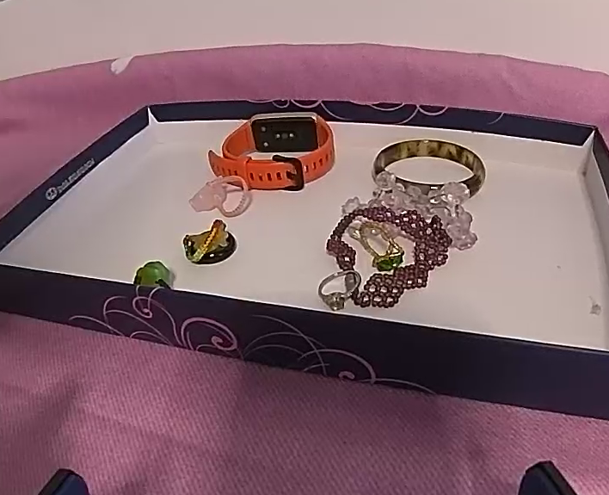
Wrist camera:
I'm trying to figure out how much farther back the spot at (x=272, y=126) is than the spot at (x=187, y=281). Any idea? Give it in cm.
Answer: 8.7
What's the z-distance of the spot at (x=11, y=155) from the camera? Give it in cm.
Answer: 42.6
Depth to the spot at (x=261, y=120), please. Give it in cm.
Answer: 32.0
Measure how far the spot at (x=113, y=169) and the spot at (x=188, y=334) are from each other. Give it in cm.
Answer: 17.6
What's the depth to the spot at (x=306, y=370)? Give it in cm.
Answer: 18.2
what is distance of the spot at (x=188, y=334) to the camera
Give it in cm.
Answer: 19.2
